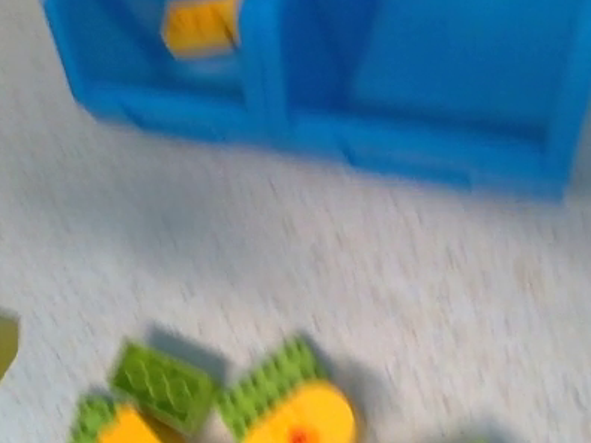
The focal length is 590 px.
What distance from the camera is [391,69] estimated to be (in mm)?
386

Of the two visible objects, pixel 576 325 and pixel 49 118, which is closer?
pixel 576 325

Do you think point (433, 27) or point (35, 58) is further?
point (35, 58)

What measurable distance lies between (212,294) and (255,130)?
4.16 inches

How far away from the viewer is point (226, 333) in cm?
35.3

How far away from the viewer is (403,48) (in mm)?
389

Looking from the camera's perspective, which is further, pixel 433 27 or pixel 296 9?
pixel 433 27

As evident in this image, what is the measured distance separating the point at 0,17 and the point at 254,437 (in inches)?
19.06

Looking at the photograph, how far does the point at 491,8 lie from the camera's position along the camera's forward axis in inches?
14.98

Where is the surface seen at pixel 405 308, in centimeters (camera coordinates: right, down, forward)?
(6.0, 4.8, 32.8)

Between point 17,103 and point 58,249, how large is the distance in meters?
0.162

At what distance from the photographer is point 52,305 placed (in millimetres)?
400

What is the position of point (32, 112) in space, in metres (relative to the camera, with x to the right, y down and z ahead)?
(-0.225, -0.094, 0.485)

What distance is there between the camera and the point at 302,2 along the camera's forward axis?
318 millimetres

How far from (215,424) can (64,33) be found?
0.258 meters

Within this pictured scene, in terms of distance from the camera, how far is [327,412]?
28.6 cm

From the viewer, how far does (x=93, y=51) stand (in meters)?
0.385

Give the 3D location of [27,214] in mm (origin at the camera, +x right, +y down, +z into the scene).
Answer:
(-211, -6, 442)

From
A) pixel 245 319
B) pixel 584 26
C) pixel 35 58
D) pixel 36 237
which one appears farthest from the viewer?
pixel 35 58

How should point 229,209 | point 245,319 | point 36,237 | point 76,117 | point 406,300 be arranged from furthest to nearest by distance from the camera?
1. point 76,117
2. point 36,237
3. point 229,209
4. point 245,319
5. point 406,300

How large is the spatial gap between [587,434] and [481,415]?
46 millimetres

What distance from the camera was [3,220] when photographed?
17.61 inches

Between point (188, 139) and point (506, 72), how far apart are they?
0.650 ft
